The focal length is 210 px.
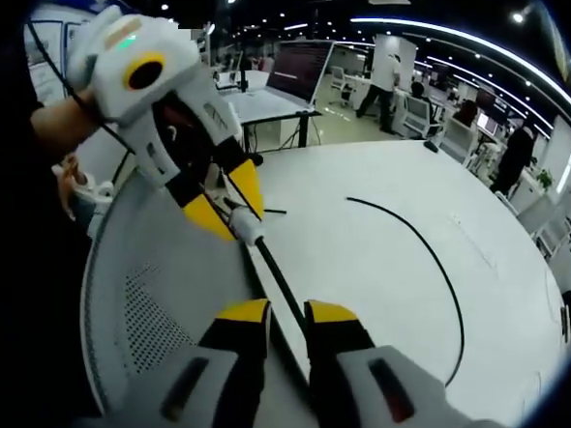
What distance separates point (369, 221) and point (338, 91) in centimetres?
504.9

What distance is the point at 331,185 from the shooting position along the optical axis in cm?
53.7

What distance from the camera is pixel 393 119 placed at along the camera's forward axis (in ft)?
9.93

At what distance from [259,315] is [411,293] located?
34.9cm

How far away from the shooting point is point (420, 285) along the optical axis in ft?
1.06

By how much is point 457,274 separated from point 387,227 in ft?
0.72

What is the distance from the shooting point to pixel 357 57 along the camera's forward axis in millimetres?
4013

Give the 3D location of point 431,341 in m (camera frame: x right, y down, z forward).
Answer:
(0.253, 0.226, 0.236)

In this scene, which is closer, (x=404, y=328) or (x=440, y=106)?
(x=404, y=328)

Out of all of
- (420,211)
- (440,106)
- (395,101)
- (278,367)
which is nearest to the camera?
(278,367)

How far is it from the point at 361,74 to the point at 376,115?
5.019 feet

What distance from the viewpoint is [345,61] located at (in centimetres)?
419.7

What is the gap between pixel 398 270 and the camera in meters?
0.35

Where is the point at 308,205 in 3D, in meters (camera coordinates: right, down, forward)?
(0.053, -0.020, 0.475)

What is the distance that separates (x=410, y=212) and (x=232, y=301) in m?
0.48

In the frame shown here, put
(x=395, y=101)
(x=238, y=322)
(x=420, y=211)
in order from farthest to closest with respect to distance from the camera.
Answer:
(x=395, y=101) > (x=420, y=211) > (x=238, y=322)

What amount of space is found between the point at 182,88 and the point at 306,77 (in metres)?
0.58

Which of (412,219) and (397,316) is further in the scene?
(412,219)

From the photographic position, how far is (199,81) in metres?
0.12

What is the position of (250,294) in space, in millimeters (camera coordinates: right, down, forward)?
(-59, 132, 315)

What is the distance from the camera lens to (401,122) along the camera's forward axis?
2655 millimetres

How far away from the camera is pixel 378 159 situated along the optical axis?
679 mm
